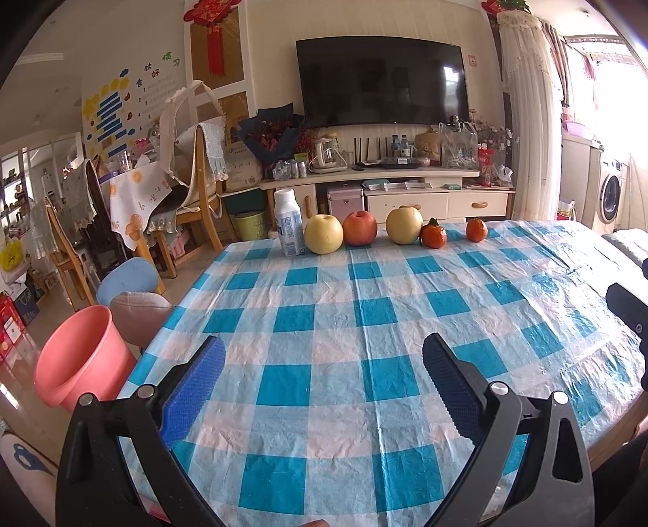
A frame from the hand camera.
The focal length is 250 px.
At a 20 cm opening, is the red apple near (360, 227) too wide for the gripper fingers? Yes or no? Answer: no
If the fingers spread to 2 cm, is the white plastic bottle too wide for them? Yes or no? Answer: yes
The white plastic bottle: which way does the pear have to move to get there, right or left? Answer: left
